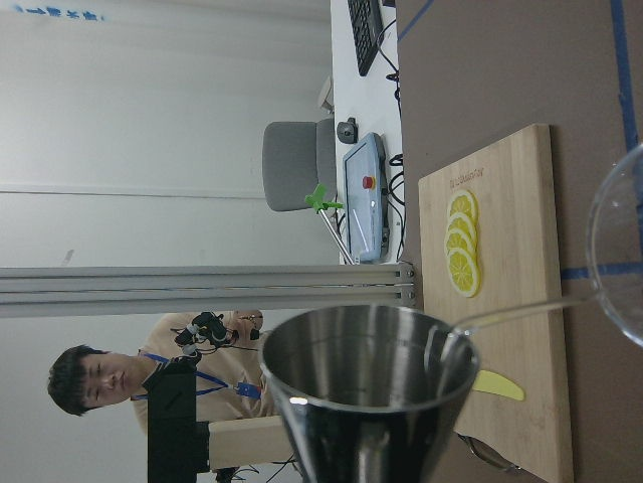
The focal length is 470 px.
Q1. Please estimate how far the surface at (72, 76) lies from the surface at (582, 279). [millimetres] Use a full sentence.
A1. distance from the surface at (72, 76) to the surface at (582, 279) is roughly 2805 millimetres

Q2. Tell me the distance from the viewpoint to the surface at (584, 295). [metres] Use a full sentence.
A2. The range from the camera to the surface at (584, 295) is 0.400 metres.

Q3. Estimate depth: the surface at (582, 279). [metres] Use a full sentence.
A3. The camera sees the surface at (582, 279) at a depth of 0.403 metres.

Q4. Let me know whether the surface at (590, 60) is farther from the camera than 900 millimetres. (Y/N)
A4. N.

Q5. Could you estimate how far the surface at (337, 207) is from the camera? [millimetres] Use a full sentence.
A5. The z-distance from the camera to the surface at (337, 207) is 1391 millimetres.

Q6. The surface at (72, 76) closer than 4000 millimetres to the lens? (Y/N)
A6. Y.

